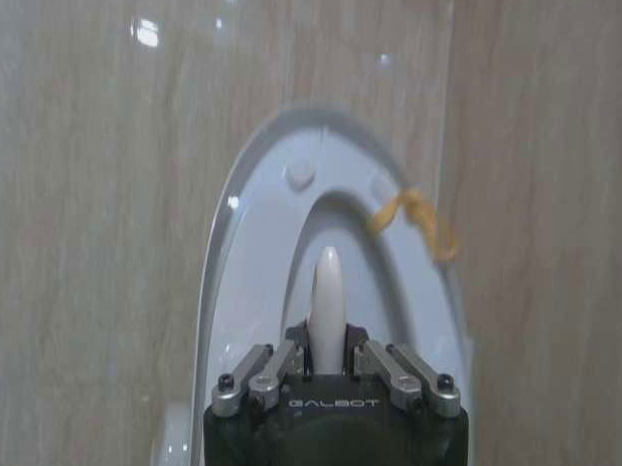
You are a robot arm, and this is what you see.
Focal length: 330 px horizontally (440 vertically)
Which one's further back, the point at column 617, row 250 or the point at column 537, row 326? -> the point at column 537, row 326
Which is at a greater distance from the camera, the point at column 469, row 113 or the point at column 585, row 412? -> the point at column 469, row 113
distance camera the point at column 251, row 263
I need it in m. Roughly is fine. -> about 0.38 metres
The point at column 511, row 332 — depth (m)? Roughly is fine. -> about 0.70 metres
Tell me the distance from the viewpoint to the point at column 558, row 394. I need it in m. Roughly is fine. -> about 0.61 metres
